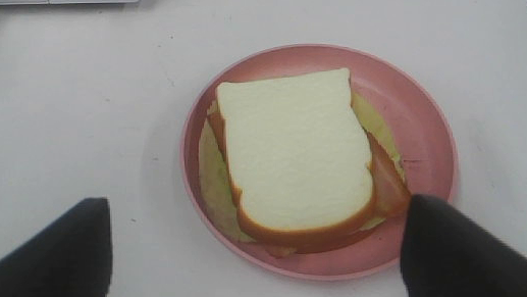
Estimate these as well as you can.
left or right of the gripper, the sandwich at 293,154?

right

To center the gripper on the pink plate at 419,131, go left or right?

right

